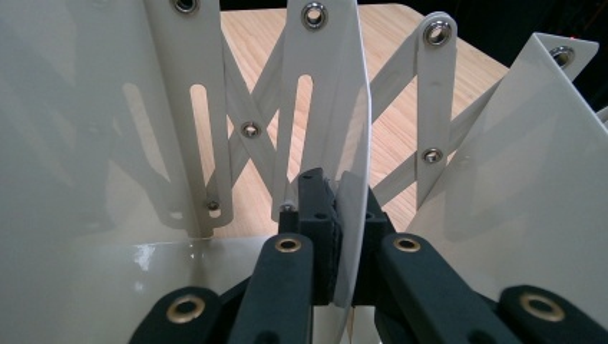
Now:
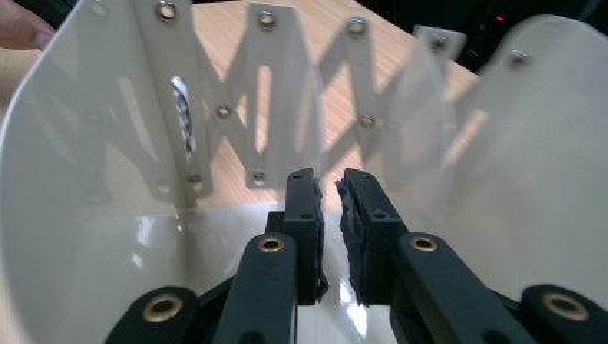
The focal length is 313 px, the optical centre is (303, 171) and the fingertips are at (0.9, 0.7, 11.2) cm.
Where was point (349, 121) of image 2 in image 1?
[408, 154]
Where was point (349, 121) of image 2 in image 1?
[408, 154]
